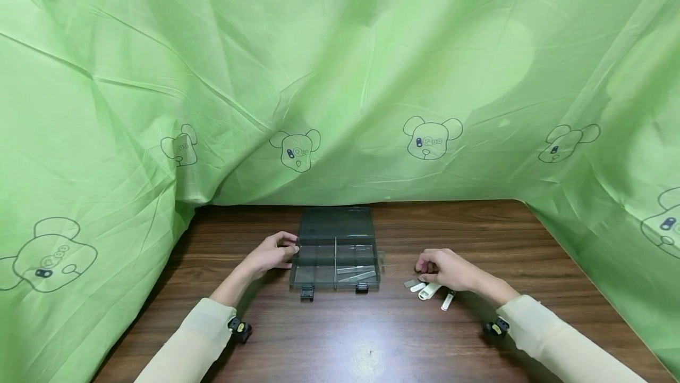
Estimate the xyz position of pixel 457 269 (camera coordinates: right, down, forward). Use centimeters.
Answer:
(22.2, 16.6, 47.2)

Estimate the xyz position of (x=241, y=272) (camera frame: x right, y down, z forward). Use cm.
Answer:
(-18.6, 16.6, 45.6)

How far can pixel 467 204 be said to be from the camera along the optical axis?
2.458 ft

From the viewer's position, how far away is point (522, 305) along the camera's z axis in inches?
15.25

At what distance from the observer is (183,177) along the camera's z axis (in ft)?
2.01

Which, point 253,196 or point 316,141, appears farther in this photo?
point 253,196

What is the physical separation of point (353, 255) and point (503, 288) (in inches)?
12.24

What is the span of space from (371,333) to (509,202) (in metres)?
0.60

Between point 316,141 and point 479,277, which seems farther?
point 316,141

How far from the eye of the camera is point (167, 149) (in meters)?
0.50

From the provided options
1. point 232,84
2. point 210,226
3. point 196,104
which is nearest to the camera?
point 232,84

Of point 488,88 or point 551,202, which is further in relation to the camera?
point 551,202

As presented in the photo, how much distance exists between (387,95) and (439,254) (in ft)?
1.19

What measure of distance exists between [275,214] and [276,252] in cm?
27.7

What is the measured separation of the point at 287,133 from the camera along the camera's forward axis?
1.750 ft

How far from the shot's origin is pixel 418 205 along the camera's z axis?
0.75m

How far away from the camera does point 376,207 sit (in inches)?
29.76

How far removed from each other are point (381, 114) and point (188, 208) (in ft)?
1.92

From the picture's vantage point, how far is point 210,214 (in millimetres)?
748

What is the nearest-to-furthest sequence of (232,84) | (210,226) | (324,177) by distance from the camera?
(232,84) < (324,177) < (210,226)

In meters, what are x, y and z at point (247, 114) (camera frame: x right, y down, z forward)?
(-0.179, -0.160, 0.470)

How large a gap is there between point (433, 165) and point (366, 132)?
199 millimetres

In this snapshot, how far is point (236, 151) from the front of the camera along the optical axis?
0.52 m
